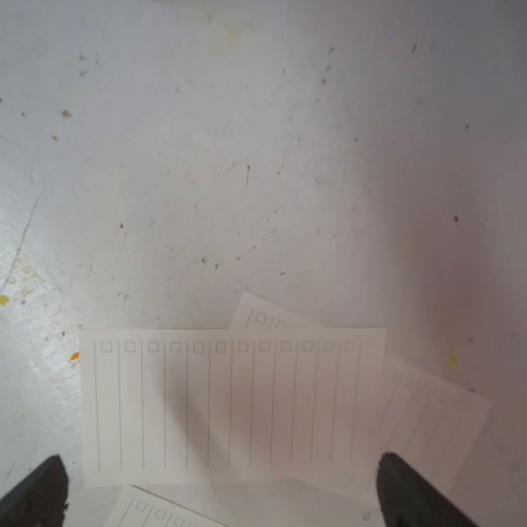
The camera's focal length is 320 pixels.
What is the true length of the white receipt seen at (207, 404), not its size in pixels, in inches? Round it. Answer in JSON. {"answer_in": 5}
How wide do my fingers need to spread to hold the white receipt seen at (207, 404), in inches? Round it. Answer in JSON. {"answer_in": 3}
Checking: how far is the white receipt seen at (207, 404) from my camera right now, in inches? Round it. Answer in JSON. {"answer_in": 6}
